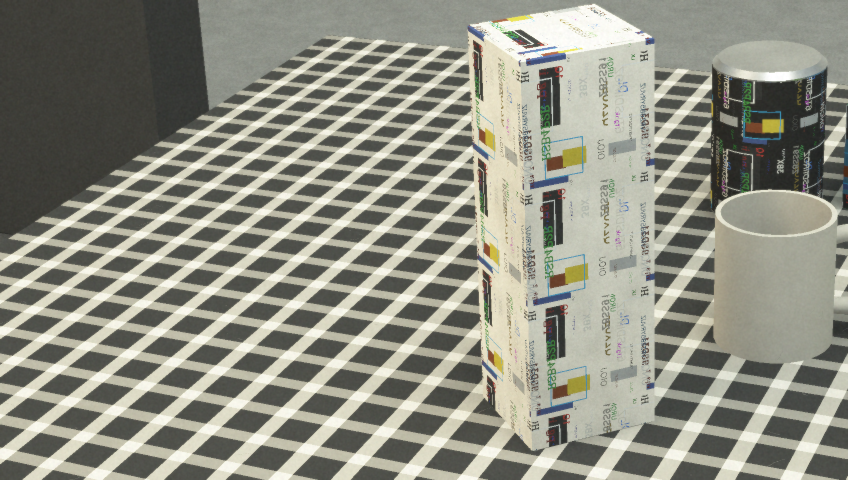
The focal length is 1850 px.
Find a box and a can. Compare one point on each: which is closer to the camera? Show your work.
Box: pixel (565, 221), depth: about 93.0 cm
Can: pixel (767, 119), depth: about 118.3 cm
Comparison: 93.0 < 118.3
Answer: box
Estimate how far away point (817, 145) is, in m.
1.204
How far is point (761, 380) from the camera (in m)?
1.034
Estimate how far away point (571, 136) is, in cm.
91.3
